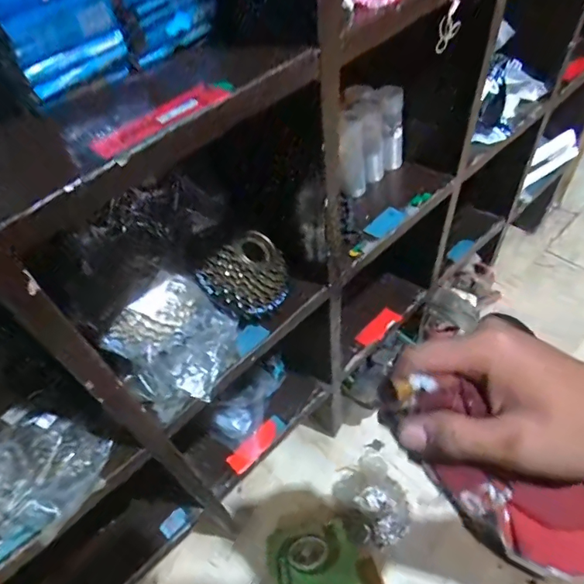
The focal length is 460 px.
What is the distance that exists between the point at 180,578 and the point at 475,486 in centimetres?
59.5

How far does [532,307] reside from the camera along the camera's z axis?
0.901 m

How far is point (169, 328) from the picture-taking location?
0.384 meters

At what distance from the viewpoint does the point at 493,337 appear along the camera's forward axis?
0.796 feet

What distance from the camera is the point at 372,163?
0.543 meters

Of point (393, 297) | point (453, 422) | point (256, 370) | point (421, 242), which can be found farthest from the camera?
point (393, 297)

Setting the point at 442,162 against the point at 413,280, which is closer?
the point at 442,162

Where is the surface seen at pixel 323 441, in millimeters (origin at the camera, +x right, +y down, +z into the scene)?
(54, 255, 779)

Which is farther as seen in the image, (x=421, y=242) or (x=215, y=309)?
(x=421, y=242)

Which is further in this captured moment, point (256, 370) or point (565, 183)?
point (565, 183)

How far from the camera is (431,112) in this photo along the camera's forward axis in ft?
1.766

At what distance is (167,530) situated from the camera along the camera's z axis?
1.742 feet

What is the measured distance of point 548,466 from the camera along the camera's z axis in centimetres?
21.8

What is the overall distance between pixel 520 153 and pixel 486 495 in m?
0.625

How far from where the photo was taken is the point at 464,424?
0.761 feet

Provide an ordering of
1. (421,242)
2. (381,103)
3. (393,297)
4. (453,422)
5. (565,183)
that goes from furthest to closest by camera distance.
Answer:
(565,183), (393,297), (421,242), (381,103), (453,422)

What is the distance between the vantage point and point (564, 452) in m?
0.218

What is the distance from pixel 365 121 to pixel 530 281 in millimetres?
632

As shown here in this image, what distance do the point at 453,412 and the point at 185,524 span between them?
411mm

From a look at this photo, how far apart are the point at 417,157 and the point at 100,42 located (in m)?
0.433

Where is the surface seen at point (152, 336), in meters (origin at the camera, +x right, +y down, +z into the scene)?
(-0.116, 0.037, 0.380)

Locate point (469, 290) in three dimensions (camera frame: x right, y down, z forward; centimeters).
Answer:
(32.9, -0.4, 84.4)

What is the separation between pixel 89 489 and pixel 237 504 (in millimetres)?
426
